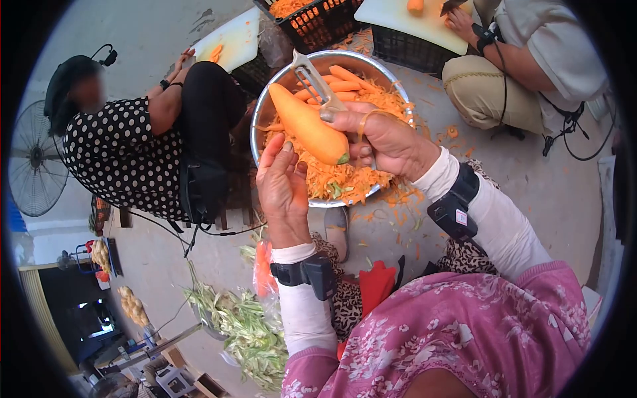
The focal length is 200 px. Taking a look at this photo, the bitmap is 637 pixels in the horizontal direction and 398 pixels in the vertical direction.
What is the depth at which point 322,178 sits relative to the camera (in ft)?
1.964

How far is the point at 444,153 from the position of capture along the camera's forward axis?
194 mm

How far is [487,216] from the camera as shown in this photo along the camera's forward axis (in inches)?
7.39

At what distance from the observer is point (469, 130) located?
1.929 feet

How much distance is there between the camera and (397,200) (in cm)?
68.7

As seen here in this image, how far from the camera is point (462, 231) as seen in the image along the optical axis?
0.600ft

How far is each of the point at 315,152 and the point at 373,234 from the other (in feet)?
1.907

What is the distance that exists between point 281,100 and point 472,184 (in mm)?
254

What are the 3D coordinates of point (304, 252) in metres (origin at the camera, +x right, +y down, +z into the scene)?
(-0.022, 0.081, 0.274)

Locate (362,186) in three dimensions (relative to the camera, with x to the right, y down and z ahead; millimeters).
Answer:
(126, -21, 583)

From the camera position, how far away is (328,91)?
205 millimetres

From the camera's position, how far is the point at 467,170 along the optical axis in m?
0.189

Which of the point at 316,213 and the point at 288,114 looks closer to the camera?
the point at 288,114

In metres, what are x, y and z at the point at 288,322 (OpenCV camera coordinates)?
(-0.049, 0.203, 0.274)

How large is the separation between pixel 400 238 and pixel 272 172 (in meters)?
0.589

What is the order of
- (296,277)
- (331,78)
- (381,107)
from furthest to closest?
(331,78) → (381,107) → (296,277)

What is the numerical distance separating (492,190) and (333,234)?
56.1cm

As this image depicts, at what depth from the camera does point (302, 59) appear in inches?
7.21

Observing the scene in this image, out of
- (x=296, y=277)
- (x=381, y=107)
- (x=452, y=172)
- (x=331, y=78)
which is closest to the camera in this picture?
(x=452, y=172)

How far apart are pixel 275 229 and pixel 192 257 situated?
3.559 feet

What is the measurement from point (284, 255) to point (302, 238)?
35 mm

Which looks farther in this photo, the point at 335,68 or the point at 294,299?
the point at 335,68
